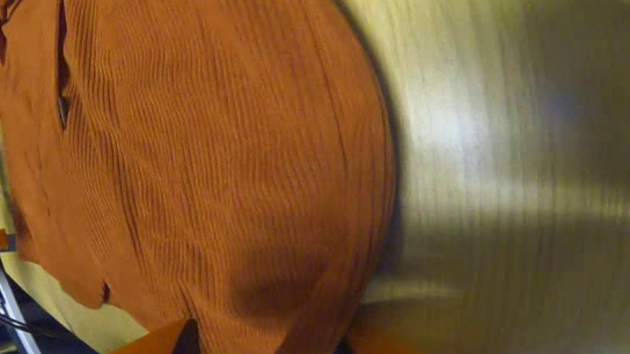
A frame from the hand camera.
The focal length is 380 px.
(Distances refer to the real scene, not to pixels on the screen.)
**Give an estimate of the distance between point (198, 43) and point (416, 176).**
Roughly 4.6 inches.

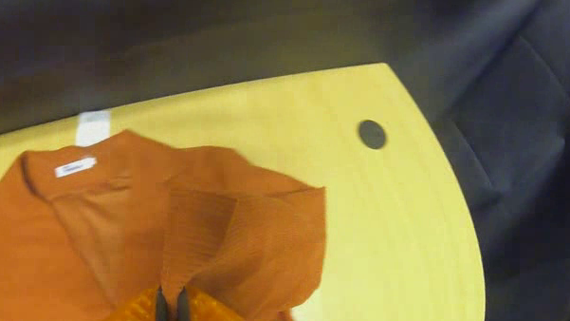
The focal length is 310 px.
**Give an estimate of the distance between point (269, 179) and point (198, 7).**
Roughly 9.7 inches.

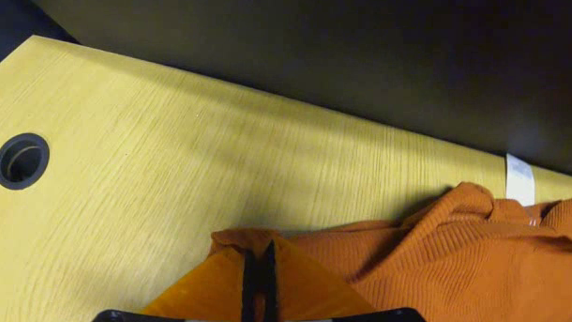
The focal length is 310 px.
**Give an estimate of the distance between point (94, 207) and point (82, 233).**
Roughly 0.9 inches.

